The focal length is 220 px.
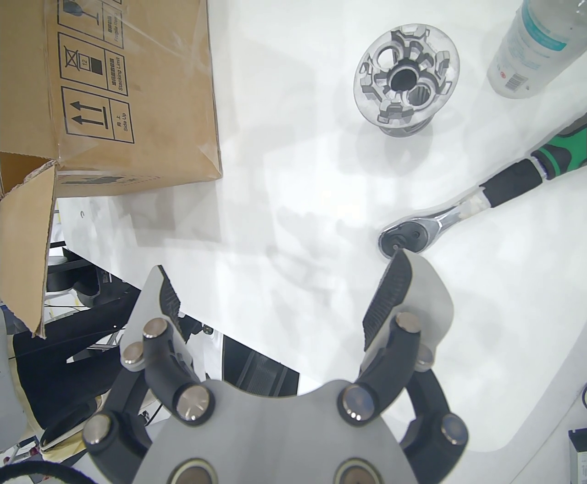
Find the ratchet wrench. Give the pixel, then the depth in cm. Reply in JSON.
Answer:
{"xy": [486, 197], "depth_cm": 14.1}

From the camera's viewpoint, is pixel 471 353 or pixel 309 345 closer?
pixel 471 353

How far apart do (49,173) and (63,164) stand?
0.039ft

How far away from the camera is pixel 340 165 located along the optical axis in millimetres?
205

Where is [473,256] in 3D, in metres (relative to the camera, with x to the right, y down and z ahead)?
(0.151, 0.012, 0.167)

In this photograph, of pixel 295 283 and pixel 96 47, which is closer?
pixel 96 47

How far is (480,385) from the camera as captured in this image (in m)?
0.181

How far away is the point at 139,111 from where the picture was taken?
0.190 m

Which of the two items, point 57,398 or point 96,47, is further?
point 57,398

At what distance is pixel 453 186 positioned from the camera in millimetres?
164

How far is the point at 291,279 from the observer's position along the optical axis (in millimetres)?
259

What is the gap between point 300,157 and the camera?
22.3 cm

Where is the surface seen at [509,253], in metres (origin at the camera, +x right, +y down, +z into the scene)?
(0.170, 0.008, 0.155)

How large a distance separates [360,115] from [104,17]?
0.221 meters

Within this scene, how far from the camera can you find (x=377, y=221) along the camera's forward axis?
19.8 cm

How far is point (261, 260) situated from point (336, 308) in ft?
0.345

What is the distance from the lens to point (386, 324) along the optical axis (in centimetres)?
7.8

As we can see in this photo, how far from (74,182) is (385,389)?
0.273 m
